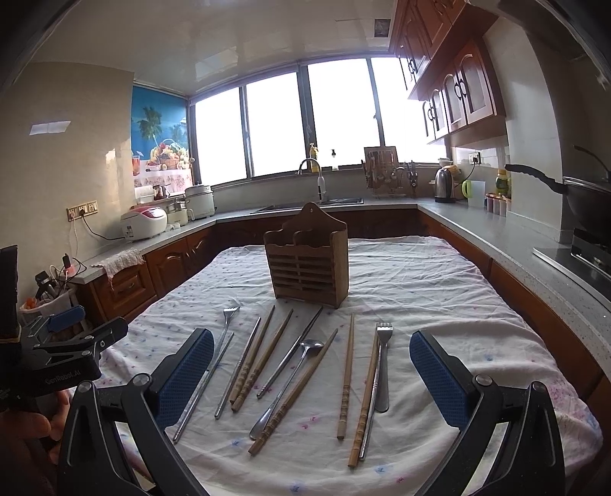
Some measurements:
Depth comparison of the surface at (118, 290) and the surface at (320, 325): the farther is the surface at (118, 290).
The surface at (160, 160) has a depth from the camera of 1.77m.
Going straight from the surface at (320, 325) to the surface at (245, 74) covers 2.61m.
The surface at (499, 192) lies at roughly 0.96m from the camera.
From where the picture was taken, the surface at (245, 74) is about 1.81m away.
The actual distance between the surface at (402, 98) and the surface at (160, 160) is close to 2.36m.
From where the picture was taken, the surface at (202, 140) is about 2.20m away.
